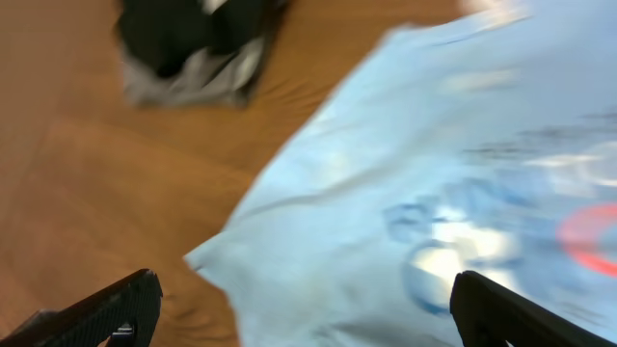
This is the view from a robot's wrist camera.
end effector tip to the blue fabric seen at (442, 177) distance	21.5 centimeters
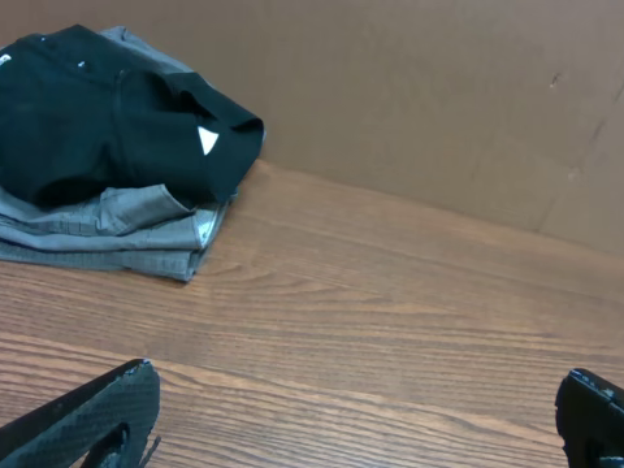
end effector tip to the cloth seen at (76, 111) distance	35.9 centimeters
